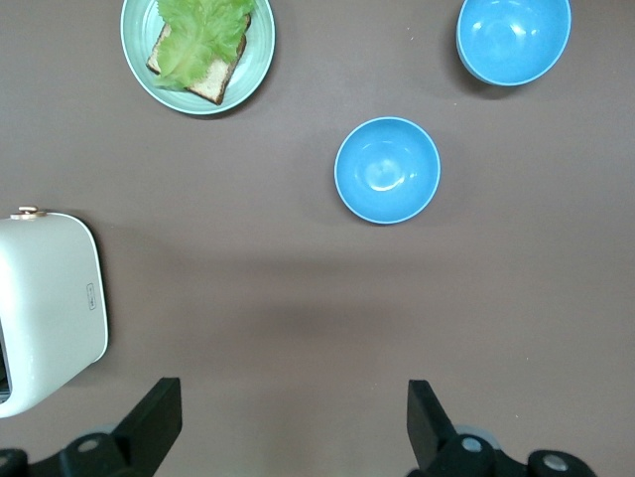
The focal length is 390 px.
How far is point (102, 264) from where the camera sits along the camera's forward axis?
0.568m

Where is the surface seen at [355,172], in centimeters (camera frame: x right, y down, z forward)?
(4.8, -9.6, 52.3)

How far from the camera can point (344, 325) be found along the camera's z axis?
578mm

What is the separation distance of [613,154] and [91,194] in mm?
736

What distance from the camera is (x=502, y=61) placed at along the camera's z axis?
50.3 cm

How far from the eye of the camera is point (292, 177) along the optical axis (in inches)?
21.26

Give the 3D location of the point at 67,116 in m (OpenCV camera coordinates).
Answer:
(-0.351, -0.175, 0.530)

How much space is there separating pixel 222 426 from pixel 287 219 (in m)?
0.352

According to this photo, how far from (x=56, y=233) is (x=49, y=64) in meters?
0.233

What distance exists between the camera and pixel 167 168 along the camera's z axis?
54.0 centimetres

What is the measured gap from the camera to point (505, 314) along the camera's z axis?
57.0 centimetres

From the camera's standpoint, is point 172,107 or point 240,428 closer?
point 172,107

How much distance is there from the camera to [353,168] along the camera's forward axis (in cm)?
52.1

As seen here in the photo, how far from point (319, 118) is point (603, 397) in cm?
60.4

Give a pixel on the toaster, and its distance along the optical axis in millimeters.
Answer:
(45,309), 442 millimeters

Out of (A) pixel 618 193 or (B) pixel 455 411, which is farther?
(B) pixel 455 411

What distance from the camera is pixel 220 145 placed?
0.533 metres

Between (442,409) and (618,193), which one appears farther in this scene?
(618,193)
